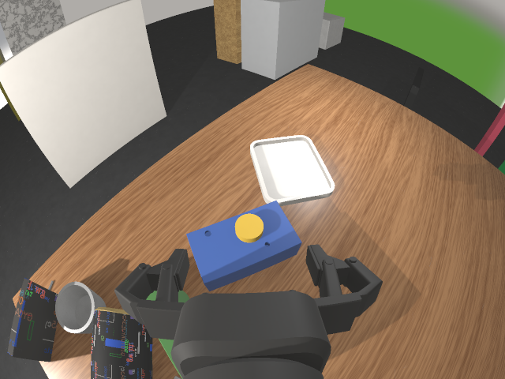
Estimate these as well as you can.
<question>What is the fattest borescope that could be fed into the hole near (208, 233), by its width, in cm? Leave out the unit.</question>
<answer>0.9</answer>
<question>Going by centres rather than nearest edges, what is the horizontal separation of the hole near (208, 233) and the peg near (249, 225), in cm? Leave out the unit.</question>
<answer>5.3</answer>
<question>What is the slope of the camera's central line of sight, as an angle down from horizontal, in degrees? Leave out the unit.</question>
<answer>53</answer>
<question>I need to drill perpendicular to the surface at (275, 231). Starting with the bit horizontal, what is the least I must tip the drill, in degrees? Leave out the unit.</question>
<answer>90</answer>
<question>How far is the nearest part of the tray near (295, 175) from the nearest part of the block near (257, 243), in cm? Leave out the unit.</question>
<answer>1.6</answer>
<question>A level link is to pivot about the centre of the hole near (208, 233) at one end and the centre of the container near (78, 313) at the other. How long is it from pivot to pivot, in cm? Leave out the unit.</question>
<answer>21.5</answer>
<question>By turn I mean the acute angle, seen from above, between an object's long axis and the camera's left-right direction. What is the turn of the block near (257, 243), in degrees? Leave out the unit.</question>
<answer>24</answer>
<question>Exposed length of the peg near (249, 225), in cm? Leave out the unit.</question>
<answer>1.1</answer>
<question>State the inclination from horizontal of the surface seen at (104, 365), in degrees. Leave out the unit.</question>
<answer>2</answer>
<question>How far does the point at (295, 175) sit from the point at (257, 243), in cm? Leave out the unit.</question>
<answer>16.3</answer>
